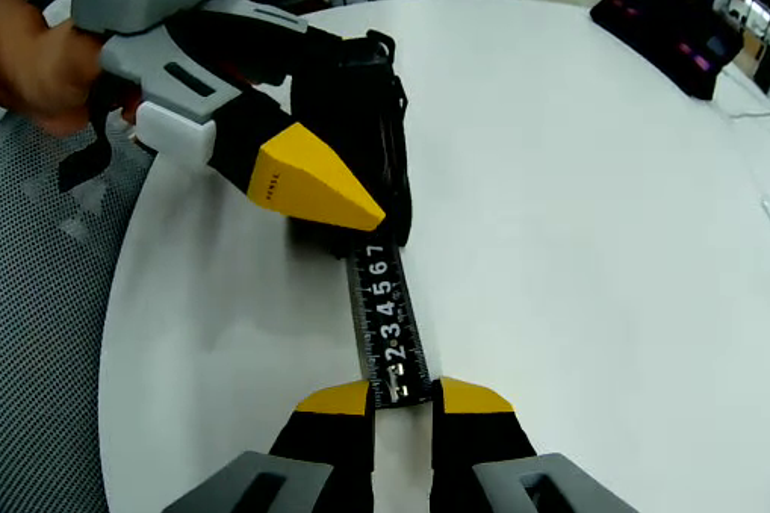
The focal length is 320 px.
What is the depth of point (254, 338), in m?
0.144
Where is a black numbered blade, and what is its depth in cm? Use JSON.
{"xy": [392, 354], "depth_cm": 11.2}
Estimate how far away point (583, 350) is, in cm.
12.9
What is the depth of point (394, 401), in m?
0.103
